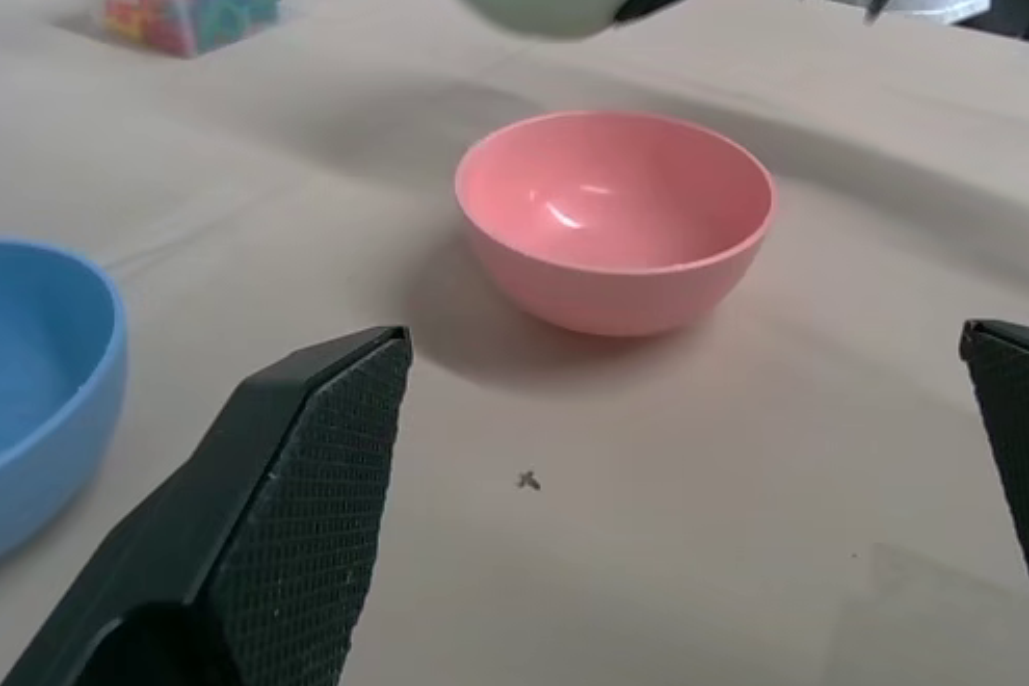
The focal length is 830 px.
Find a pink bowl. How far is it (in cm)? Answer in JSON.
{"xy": [616, 223], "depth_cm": 39.9}
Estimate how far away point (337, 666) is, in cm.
7.6
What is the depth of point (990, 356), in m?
0.091
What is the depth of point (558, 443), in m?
0.301
